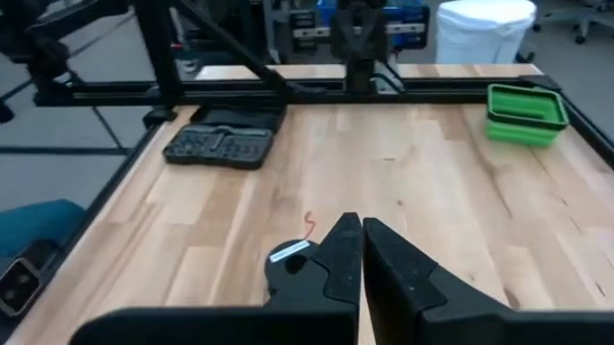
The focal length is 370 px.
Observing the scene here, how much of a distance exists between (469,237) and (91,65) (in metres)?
3.060

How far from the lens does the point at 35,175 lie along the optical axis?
1832mm

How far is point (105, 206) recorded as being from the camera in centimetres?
50.7

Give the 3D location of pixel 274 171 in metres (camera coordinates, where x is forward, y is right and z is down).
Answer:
(0.543, -0.046, -0.002)

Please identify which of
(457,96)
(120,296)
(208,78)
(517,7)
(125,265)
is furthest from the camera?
(517,7)

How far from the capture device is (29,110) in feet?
7.652

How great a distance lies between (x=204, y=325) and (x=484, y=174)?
0.541 m

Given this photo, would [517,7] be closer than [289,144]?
No

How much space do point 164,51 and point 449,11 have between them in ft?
4.524

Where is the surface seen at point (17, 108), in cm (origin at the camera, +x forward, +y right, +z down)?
(236.8, -181.1, -40.3)

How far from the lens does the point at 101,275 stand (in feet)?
1.372

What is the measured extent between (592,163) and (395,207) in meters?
0.315

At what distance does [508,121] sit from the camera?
54.0 cm

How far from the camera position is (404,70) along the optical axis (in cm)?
77.4

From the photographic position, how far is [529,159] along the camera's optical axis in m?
0.529

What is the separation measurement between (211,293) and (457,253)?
27.4 cm

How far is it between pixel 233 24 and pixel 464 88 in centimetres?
218.7

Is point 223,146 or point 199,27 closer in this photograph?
point 223,146

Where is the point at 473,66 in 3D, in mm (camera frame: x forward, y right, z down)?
(778, 369, -233)

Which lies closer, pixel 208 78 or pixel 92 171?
pixel 208 78

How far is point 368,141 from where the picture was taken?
587mm

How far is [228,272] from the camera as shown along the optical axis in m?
0.410

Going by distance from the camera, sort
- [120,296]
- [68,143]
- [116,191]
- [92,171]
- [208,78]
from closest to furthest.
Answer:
[120,296]
[116,191]
[208,78]
[92,171]
[68,143]
